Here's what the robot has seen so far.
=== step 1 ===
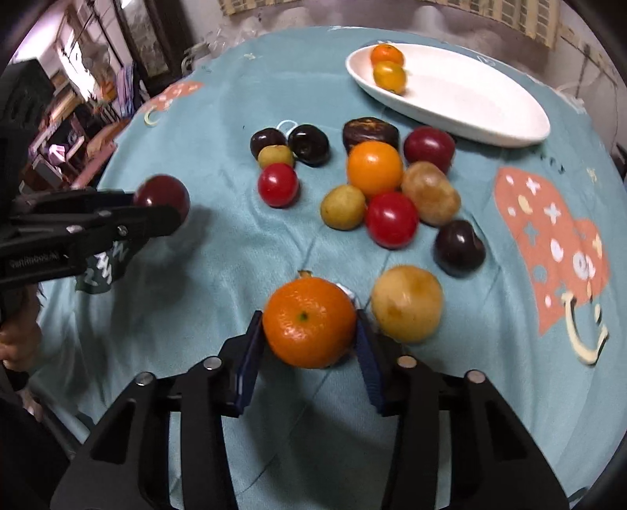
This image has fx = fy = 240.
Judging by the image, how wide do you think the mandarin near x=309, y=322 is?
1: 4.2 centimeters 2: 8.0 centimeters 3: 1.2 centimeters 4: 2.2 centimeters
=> 1
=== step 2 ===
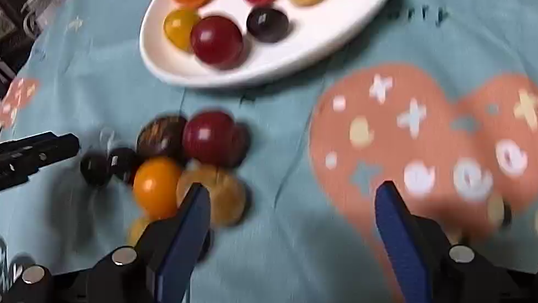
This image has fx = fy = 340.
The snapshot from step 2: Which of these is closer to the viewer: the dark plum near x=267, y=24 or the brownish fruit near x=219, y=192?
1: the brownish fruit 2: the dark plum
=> 1
